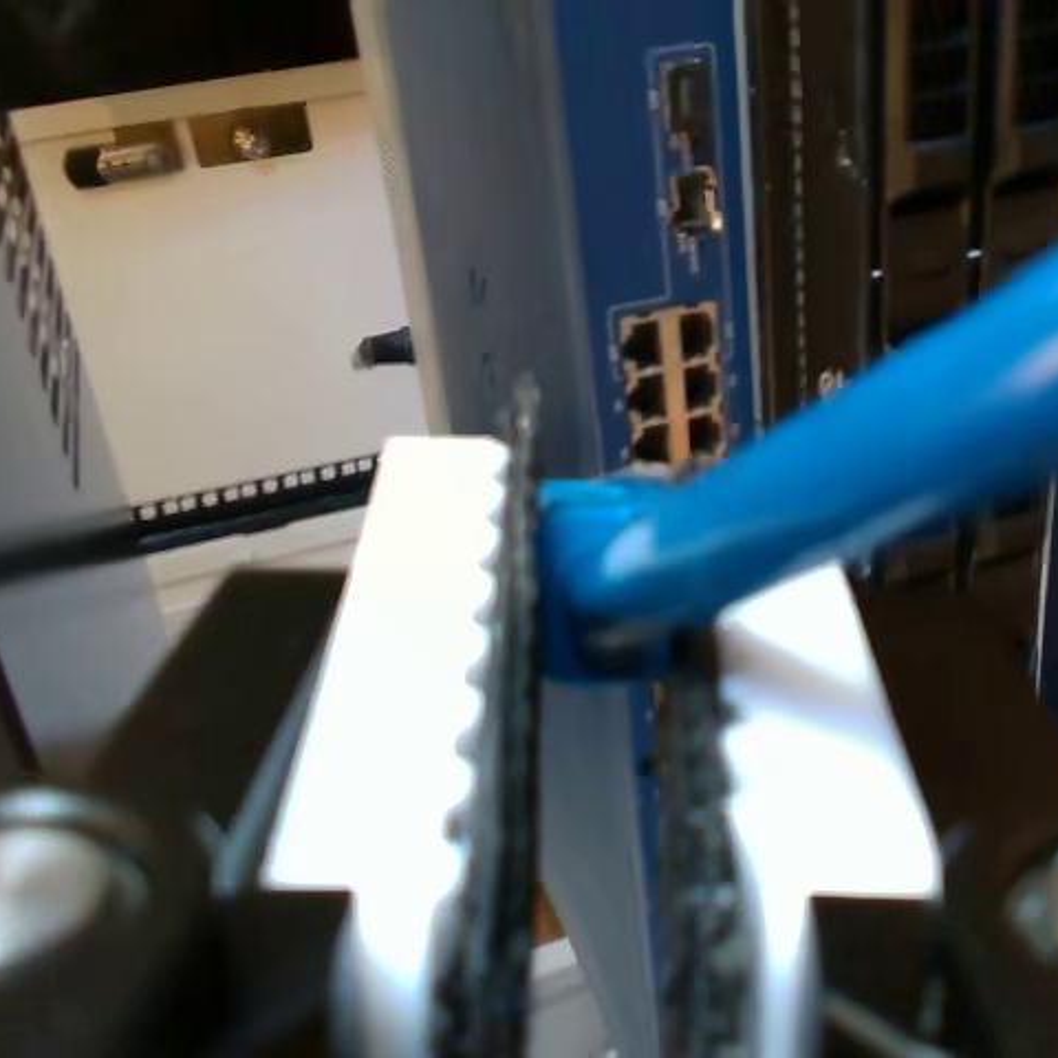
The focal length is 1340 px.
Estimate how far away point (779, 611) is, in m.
0.089
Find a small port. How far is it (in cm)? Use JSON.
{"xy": [695, 188], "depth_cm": 32.4}
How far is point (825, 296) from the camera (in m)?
0.338
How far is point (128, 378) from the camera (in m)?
2.995
